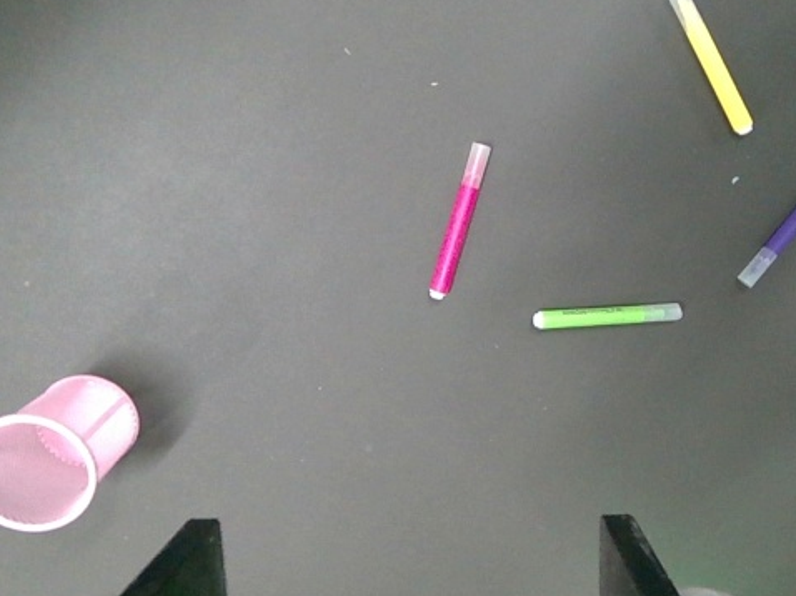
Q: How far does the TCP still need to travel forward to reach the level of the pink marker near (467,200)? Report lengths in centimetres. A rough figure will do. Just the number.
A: 38
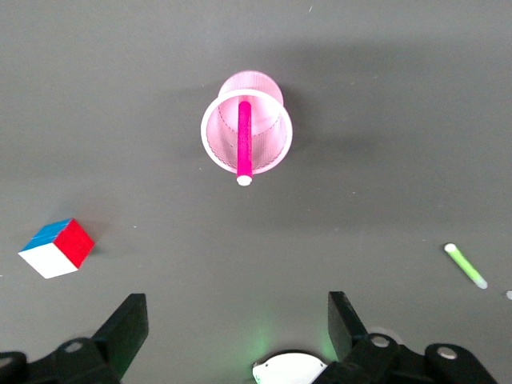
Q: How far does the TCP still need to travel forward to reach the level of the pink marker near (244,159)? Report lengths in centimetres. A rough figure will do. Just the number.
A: 16
